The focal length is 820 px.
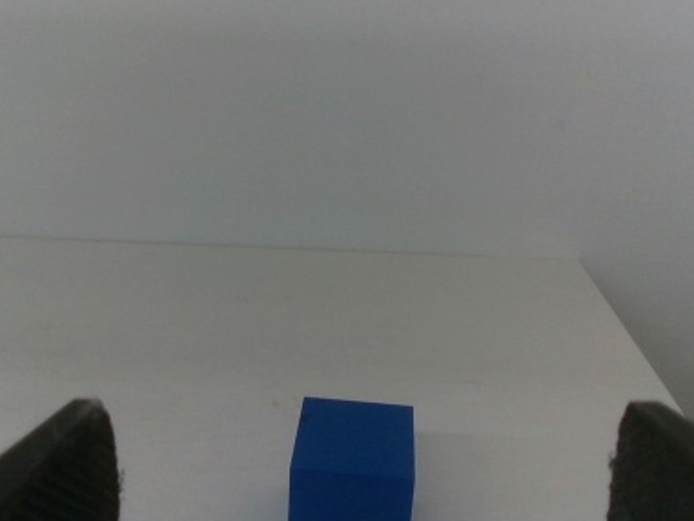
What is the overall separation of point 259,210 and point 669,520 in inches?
22.17

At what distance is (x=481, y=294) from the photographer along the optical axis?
0.612 m

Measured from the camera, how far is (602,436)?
1.494 ft

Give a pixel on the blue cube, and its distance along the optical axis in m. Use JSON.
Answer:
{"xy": [354, 472], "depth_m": 0.325}

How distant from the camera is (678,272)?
68.2 cm

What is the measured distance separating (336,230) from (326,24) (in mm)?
161

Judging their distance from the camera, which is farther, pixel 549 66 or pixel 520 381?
pixel 549 66

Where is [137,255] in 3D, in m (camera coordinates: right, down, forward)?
(-0.164, -0.004, 0.639)

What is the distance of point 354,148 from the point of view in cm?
63.2

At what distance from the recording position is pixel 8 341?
505 millimetres

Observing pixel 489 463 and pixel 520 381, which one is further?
pixel 520 381

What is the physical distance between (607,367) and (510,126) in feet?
0.661

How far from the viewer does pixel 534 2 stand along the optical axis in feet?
1.941

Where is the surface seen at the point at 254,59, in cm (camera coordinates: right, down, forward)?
(-6.9, -14.9, 60.2)

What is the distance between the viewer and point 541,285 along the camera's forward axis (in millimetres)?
632

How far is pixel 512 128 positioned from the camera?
0.629 m

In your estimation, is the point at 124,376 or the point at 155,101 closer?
the point at 124,376

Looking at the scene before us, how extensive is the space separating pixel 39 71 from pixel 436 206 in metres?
0.319
